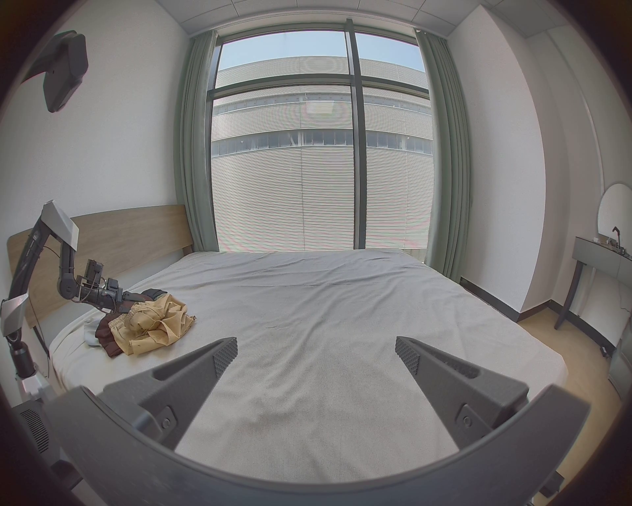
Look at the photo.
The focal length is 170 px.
How far away does the surface at (298,261) sit from the point where this was shot?
1. 1.19 metres
2. 0.80 metres
1.
How far is it from the surface at (212,246) over to the surface at (325,102)?
1. 1.74 metres
2. 1.20 metres
1.
In this picture, how far from the camera is the surface at (325,102)?
1. 1.28 metres
2. 1.97 metres
1.
From the camera's point of view, which is nearer: the surface at (436,216) or the surface at (319,392)?
1. the surface at (319,392)
2. the surface at (436,216)
1.
Estimate how far from the lens the surface at (212,246) is.
1. 3.09 metres
2. 1.49 metres
2.
